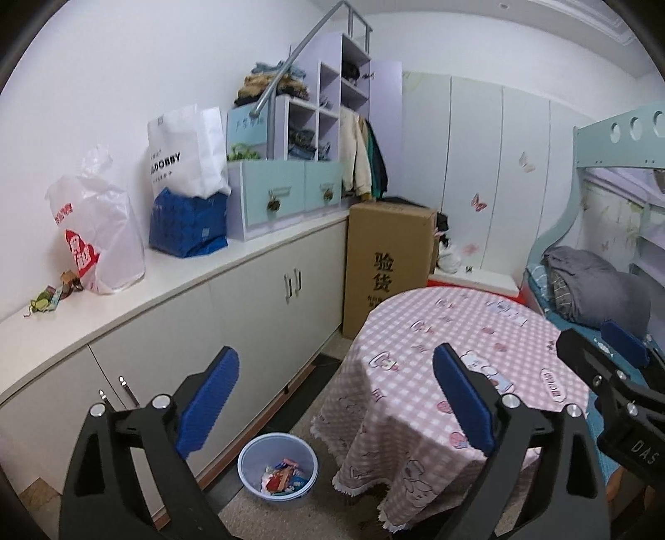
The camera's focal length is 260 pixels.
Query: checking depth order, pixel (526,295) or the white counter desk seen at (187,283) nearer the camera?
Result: the white counter desk seen at (187,283)
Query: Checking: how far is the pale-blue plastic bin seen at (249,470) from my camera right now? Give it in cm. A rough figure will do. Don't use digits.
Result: sixty-four centimetres
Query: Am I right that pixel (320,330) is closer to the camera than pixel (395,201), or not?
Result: yes
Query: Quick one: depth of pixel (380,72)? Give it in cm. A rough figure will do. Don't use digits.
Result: one hundred forty-three centimetres
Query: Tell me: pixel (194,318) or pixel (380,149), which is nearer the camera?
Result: pixel (194,318)
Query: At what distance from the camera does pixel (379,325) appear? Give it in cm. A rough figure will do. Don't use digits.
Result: fifty-five centimetres
